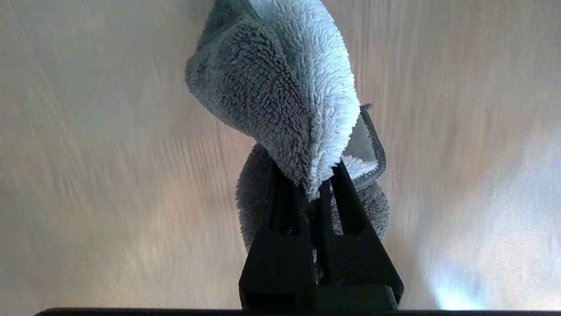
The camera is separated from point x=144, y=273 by 0.362 m.
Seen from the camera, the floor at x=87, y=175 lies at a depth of 0.284 m.
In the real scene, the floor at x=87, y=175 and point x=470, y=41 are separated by 0.406 m, point to point.
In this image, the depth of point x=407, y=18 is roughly 0.260 m.
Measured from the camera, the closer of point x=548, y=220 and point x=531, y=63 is point x=531, y=63.
